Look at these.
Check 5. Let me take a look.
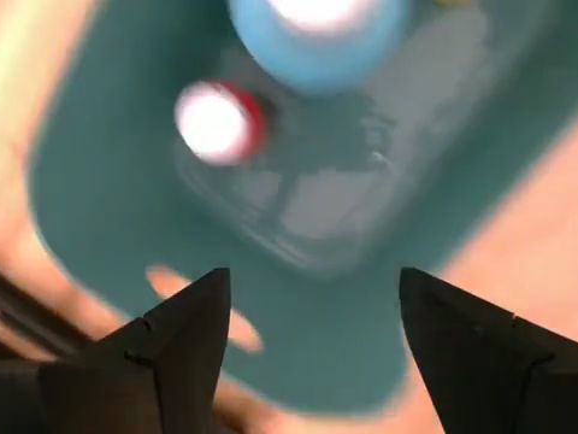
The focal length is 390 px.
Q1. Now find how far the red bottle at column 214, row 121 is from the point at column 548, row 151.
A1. Around 14.8 centimetres.

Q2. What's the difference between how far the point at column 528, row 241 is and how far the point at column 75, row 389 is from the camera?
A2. Around 22.5 centimetres.

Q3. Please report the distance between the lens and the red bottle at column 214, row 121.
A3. Around 15.5 centimetres.

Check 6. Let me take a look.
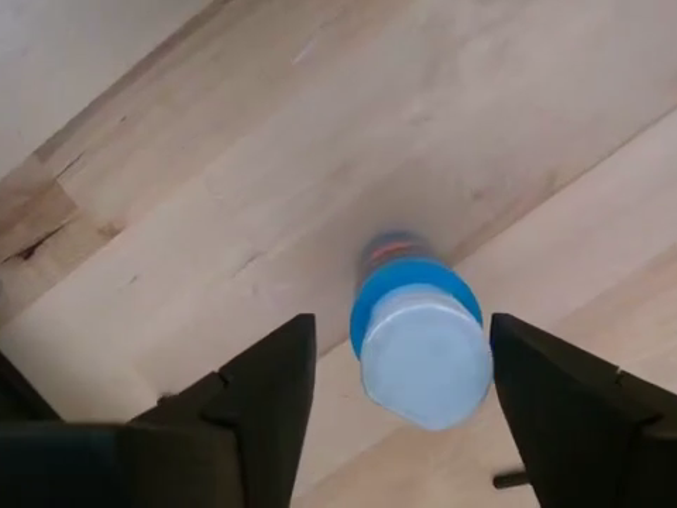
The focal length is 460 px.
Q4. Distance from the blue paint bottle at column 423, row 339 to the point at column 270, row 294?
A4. Around 10.7 centimetres.

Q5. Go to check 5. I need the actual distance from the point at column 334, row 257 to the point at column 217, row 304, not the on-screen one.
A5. Around 18.8 centimetres.

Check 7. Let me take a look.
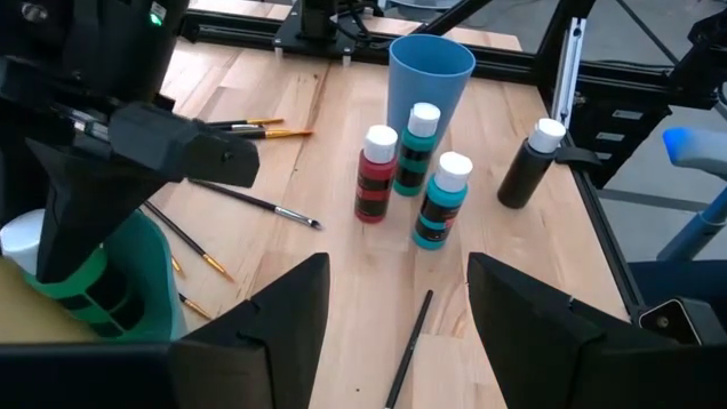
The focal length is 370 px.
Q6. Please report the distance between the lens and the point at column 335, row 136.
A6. Around 46.2 centimetres.

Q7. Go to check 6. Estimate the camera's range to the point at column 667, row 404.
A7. Around 6.0 centimetres.

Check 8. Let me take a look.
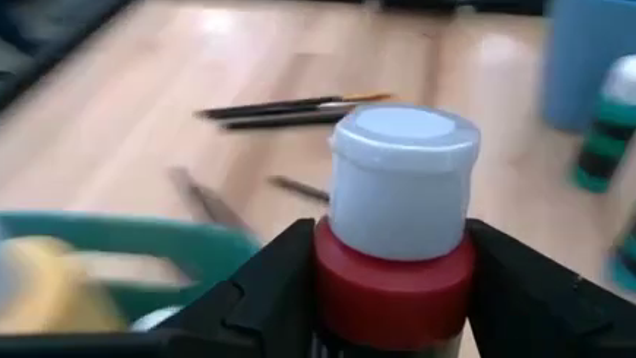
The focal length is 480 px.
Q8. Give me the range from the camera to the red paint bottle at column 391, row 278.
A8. Around 8.0 centimetres.

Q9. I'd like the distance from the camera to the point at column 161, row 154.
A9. Around 40.9 centimetres.

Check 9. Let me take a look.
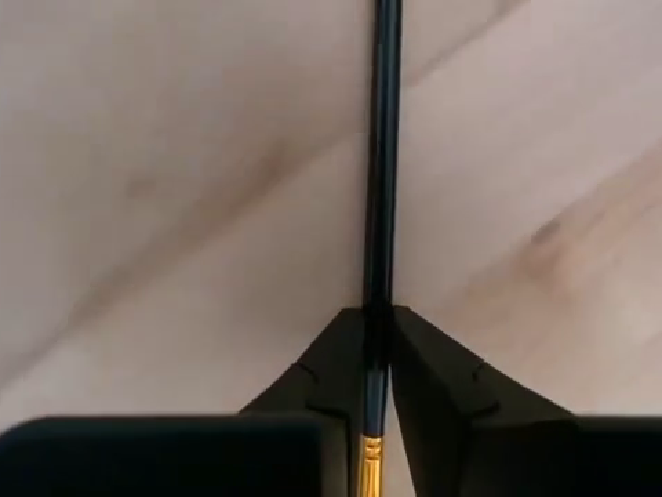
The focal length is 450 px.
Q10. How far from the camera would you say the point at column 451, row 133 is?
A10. Around 8.4 centimetres.

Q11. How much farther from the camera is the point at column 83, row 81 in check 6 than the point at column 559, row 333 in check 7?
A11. 12.1 centimetres.

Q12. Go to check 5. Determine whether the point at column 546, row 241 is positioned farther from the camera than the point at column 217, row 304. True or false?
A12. True.

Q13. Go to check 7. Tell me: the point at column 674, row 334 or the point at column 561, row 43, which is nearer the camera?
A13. The point at column 674, row 334.

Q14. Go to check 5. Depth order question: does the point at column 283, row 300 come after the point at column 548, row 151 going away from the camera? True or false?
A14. True.

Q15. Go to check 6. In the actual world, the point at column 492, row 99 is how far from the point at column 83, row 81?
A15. Around 15.9 centimetres.

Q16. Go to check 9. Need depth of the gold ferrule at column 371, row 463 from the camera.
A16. Around 9.8 centimetres.

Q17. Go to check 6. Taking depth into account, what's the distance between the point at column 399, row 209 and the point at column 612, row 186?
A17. Around 8.6 centimetres.

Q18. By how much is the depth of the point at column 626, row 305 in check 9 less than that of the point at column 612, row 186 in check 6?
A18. 8.2 centimetres.

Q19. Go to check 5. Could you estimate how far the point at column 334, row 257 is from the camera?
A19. Around 27.2 centimetres.

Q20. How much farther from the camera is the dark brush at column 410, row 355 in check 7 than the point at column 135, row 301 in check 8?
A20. 5.9 centimetres.

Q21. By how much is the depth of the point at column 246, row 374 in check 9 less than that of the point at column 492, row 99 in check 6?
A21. 8.1 centimetres.

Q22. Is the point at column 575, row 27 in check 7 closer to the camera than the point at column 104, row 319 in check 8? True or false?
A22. False.

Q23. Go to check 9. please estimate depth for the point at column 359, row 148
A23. Around 8.2 centimetres.

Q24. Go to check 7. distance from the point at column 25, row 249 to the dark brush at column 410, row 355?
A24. Around 24.6 centimetres.

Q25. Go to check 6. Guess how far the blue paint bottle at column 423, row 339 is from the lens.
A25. Around 9.6 centimetres.

